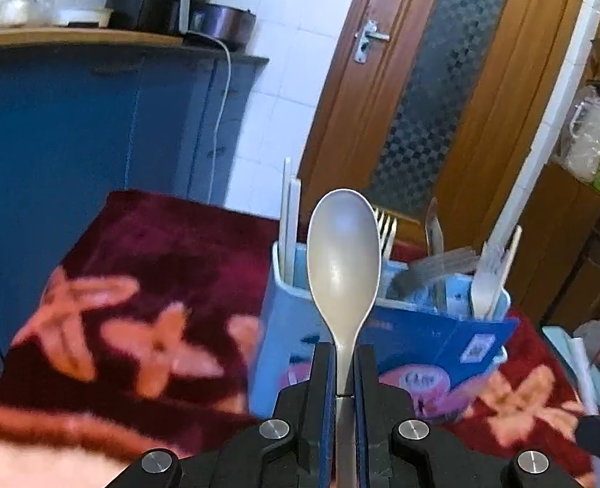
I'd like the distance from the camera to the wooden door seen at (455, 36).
Along the camera's viewing axis, the wooden door seen at (455, 36) is 121.9 centimetres out.
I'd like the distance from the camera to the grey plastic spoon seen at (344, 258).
Along the camera's viewing axis, the grey plastic spoon seen at (344, 258) is 14.4 centimetres out.
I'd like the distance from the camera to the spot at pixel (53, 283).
Along the camera's viewing axis, the spot at pixel (53, 283) is 30.3 centimetres out.
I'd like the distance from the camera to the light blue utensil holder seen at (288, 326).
Along the camera's viewing axis, the light blue utensil holder seen at (288, 326) is 22.1 centimetres out.
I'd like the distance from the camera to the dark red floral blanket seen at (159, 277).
Along the camera's viewing axis, the dark red floral blanket seen at (159, 277) is 36.0 centimetres out.
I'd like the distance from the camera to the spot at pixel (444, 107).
Along the camera's viewing axis, the spot at pixel (444, 107) is 134.6 centimetres out.
